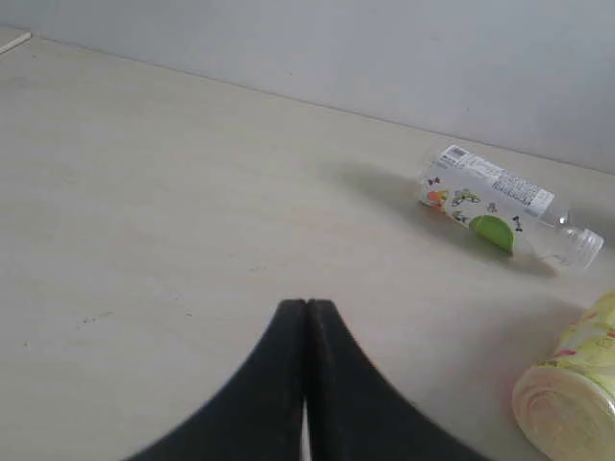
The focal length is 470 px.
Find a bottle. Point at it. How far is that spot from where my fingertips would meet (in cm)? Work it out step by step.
Where the fingertips would meet: at (312, 335), depth: about 12.0 cm
Bottle: at (511, 211), depth: about 44.6 cm
Ahead = object depth - fingertip depth = 44.6 - 12.0 = 32.6 cm
Right of the fingertips: about 19.1 cm
Down from the fingertips: about -2.9 cm
Total distance = sqrt(ahead^2 + right^2 + down^2) = sqrt(32.6^2 + 19.1^2 + (-2.9)^2) = 37.9 cm
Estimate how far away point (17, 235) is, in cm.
35.2
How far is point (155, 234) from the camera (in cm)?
38.5
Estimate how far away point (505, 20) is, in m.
0.581
